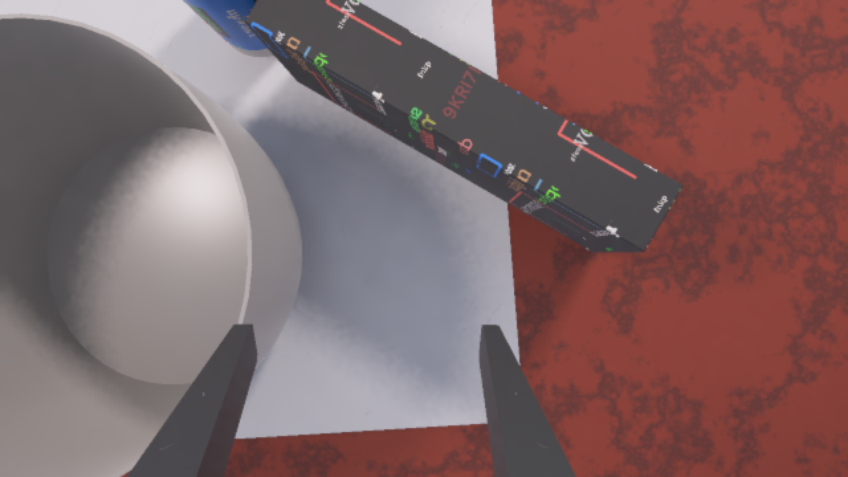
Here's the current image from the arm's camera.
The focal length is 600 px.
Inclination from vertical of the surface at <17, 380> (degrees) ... 8
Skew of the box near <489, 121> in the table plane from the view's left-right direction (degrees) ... 30
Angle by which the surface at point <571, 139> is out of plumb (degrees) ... 90
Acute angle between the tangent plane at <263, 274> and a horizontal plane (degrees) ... 90
